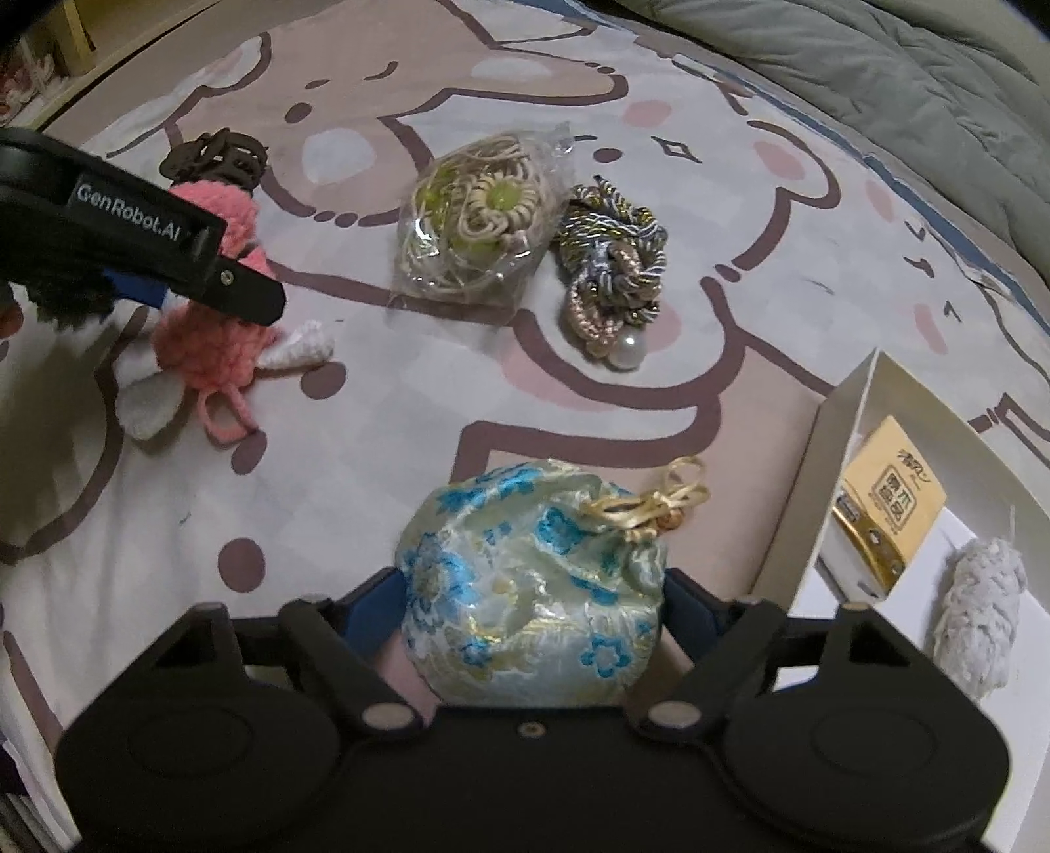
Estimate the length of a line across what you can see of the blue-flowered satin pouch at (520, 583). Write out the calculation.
Real span ≈ 6.7 cm
Endpoints: (407, 583), (662, 583)
Apparent span = 662 - 407 = 255 px
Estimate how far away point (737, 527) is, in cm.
18.6
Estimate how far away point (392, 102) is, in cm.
27.9
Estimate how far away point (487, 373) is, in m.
0.20
